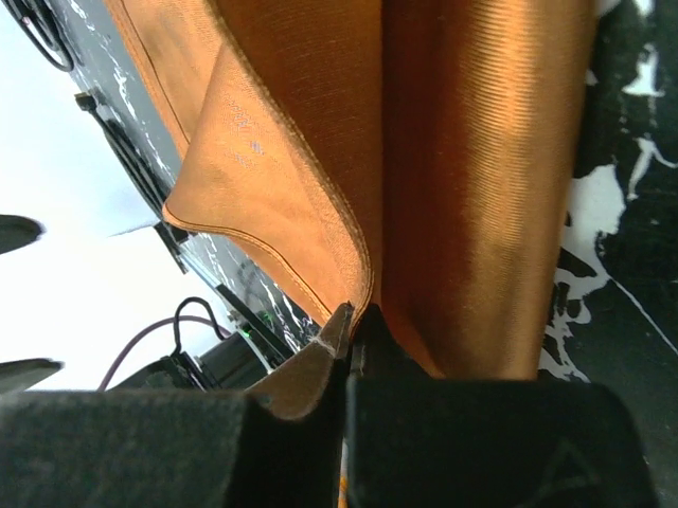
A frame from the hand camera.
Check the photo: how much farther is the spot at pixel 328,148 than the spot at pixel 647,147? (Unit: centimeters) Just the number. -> 3.7
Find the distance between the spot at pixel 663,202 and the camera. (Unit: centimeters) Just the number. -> 6.6
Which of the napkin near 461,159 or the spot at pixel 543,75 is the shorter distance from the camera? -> spot at pixel 543,75
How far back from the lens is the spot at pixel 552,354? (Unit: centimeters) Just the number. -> 10.8
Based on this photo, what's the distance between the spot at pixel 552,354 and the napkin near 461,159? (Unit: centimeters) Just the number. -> 5.7
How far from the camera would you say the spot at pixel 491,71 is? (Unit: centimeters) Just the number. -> 6.9
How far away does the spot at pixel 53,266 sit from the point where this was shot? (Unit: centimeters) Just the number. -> 61.8
